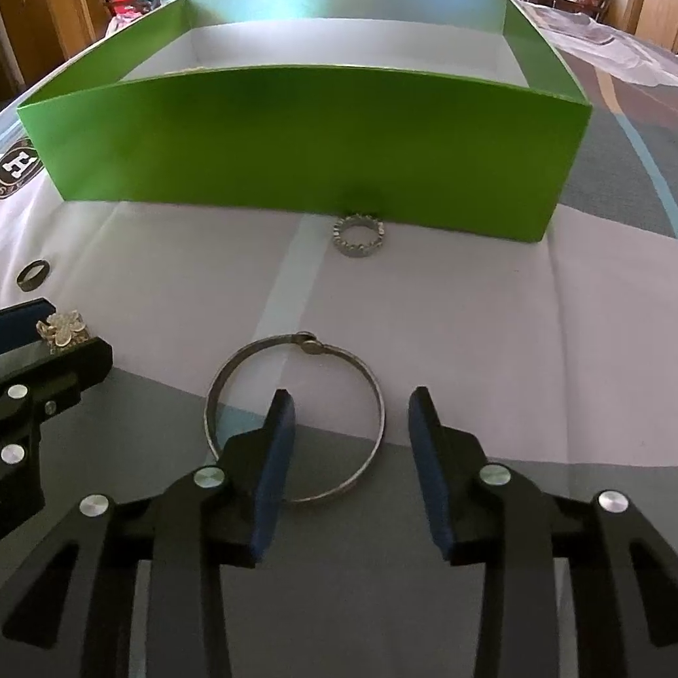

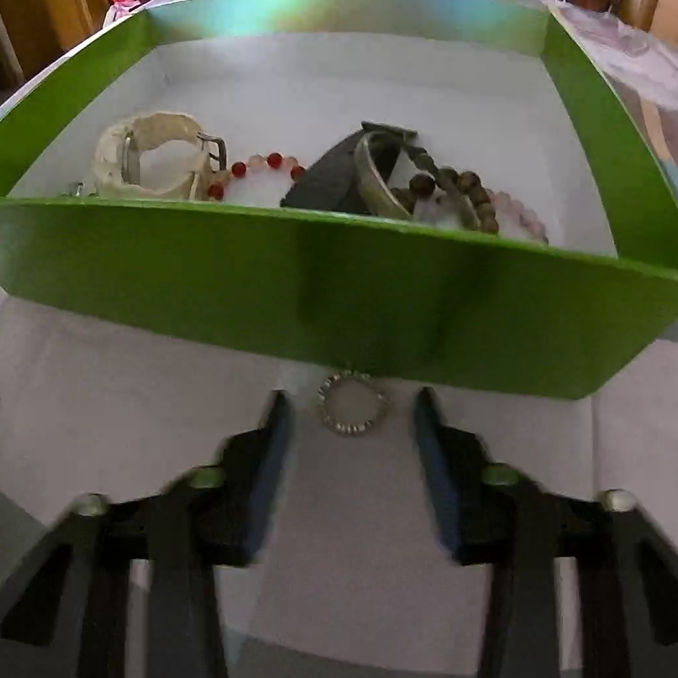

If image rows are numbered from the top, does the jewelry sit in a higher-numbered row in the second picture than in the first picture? yes
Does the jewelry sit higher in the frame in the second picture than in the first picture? no
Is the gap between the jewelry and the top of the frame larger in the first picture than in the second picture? no
